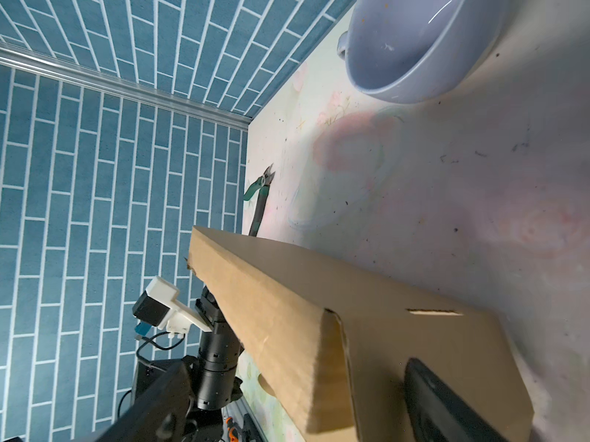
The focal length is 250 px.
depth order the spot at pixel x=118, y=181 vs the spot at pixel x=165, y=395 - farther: The spot at pixel x=118, y=181
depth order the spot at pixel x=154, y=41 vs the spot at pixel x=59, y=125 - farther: The spot at pixel x=59, y=125
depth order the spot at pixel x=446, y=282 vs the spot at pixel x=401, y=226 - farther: The spot at pixel x=401, y=226
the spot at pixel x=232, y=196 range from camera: 82.4 centimetres
